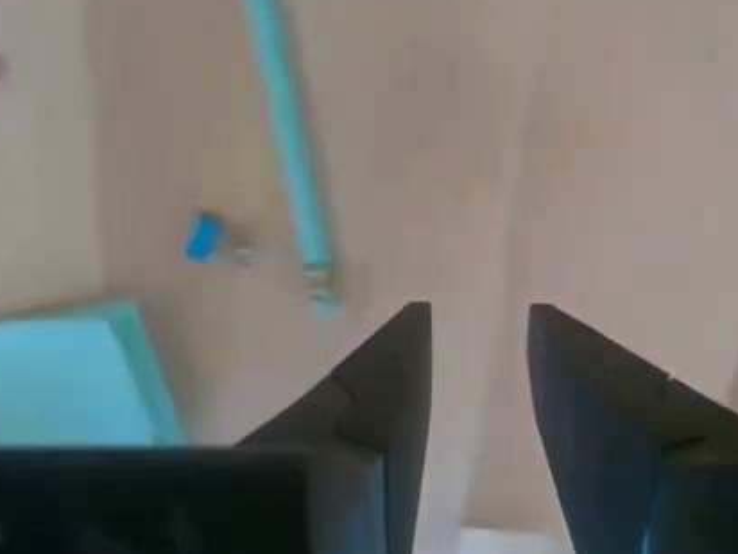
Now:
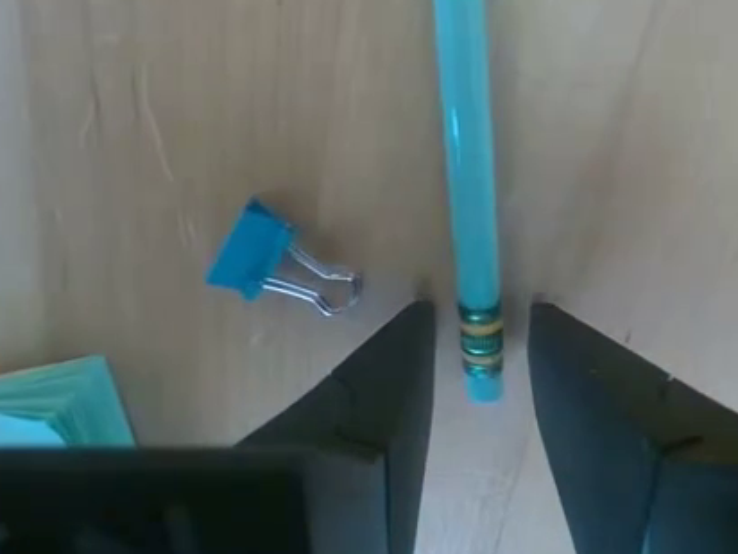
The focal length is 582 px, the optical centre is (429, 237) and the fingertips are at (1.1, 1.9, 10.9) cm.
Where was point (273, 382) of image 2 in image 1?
[221, 304]
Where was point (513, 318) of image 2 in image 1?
[342, 270]
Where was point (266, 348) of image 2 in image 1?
[216, 287]
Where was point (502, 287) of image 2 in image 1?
[330, 252]
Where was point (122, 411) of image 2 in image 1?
[145, 326]
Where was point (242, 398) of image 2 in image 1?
[209, 312]
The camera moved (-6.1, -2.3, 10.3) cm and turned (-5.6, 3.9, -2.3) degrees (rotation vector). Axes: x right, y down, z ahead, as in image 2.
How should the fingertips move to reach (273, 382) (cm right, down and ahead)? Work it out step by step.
In image 1: (221, 304)
Lens distortion: small
Corrected for the turn = (221, 304) rotated by (5.6, -3.9, 2.3) degrees = (175, 238)
Shift in y = 238 - 382 = -144 px
Pixels from centre = 238 - 237 = 1 px
Depth = (focal length * move down - pixels from centre * move ahead) / shift = (582 * (-2.3) - 1 * 10.3) / (-144) = (-1338.6 - 10.3) / (-144) = -1348.9 / (-144) = 9.4 cm
Right of the camera = (x - centre x) * depth / focal length = (273 - 429) * 9.4 / 582 = -2.5 cm
Down from the camera = (y - centre y) * depth / focal length = (382 - 237) * 9.4 / 582 = 2.3 cm
Offset = (right, down, depth) - fingertips = (-2.5, 2.3, 9.4) - (1.1, 1.9, 10.9) = (-3.6, 0.4, -1.5) cm
Between the fingers? maybe
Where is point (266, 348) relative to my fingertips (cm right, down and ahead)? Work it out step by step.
In image 1: (216, 287)
Lens distortion: small
Corrected for the turn = (216, 287) rotated by (5.6, -3.9, 2.3) degrees = (170, 221)
Shift in y = 221 - 348 = -127 px
Pixels from centre = 221 - 237 = -16 px
Depth = (focal length * move down - pixels from centre * move ahead) / shift = (582 * (-2.3) - (-16) * 10.3) / (-127) = (-1338.6 - (-164.8)) / (-127) = -1173.8 / (-127) = 9.2 cm
Right of the camera = (x - centre x) * depth / focal length = (266 - 429) * 9.2 / 582 = -2.6 cm
Down from the camera = (y - centre y) * depth / focal length = (348 - 237) * 9.2 / 582 = 1.8 cm
Offset = (right, down, depth) - fingertips = (-2.6, 1.8, 9.2) - (1.1, 1.9, 10.9) = (-3.7, -0.1, -1.7) cm
Between the fingers? maybe
